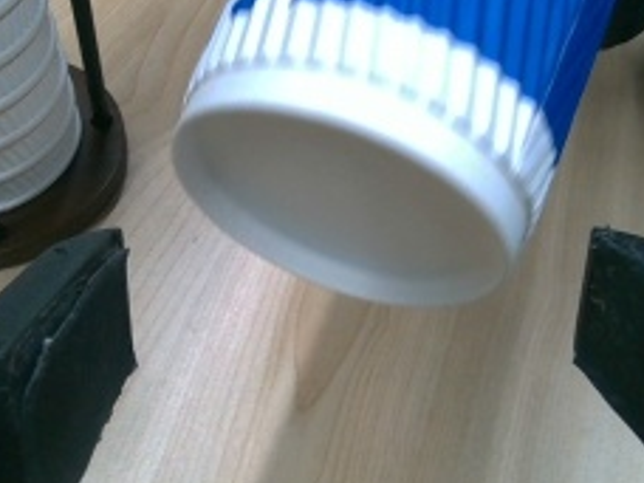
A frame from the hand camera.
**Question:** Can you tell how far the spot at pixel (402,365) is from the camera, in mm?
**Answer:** Roughly 218mm from the viewpoint.

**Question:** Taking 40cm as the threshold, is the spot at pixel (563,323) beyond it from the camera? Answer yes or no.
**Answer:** no

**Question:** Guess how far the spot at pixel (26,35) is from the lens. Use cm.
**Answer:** 18cm from the camera.

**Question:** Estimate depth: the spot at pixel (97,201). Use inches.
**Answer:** 9in or so.

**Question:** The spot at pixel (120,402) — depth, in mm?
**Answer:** It's roughly 197mm from the lens.

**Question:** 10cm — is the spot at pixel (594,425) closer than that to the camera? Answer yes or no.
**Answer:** no

